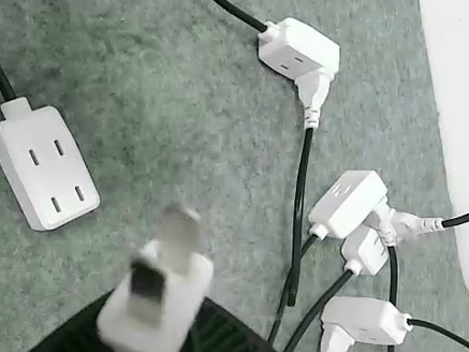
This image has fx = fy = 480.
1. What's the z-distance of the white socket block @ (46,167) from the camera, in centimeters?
Its depth is about 20.9 cm.
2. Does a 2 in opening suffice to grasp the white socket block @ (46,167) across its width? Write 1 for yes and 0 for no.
1
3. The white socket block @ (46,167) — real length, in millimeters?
It's 58 mm long.
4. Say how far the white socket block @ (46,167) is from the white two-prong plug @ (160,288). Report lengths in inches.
That's roughly 4.7 in.
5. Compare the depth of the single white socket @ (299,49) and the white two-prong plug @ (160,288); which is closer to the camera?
Going with the white two-prong plug.
